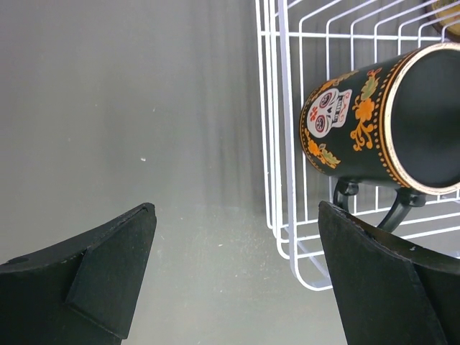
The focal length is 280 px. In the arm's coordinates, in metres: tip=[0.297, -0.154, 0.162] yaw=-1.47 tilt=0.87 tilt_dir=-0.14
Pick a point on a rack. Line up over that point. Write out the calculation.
Rack: at (310, 41)
Where the gripper would land: (199, 186)
Error right in the image ≈ 0.119 m
Error up in the image ≈ 0.156 m
Image right, in the arm's axes = (cos(yaw), sin(yaw)) = (cos(-1.47), sin(-1.47)) = (0.101, -0.995)
Image up, in the arm's axes = (-sin(yaw), cos(yaw)) = (0.995, 0.101)
Move = error right · image right + error up · image up = 0.119 · (0.101, -0.995) + 0.156 · (0.995, 0.101) = (0.167, -0.103) m
Target = tip + move = (0.297, -0.154) + (0.167, -0.103) = (0.464, -0.257) m
Length of the move = √(0.167² + (-0.103)²) = 0.196 m
Lined up to begin with (within 0.02 m)? 0.196 ≥ 0.02, so no
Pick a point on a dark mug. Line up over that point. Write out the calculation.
Dark mug: at (381, 123)
Where the gripper would land: (199, 186)
Error right in the image ≈ 0.098 m
Error up in the image ≈ 0.049 m
Image right, in the arm's axes = (cos(yaw), sin(yaw)) = (cos(-1.47), sin(-1.47)) = (0.101, -0.995)
Image up, in the arm's axes = (-sin(yaw), cos(yaw)) = (0.995, 0.101)
Move = error right · image right + error up · image up = 0.098 · (0.101, -0.995) + 0.049 · (0.995, 0.101) = (0.059, -0.093) m
Target = tip + move = (0.297, -0.154) + (0.059, -0.093) = (0.356, -0.247) m
Length of the move = √(0.059² + (-0.093)²) = 0.110 m
Lined up to begin with (within 0.02 m)? 0.110 ≥ 0.02, so no
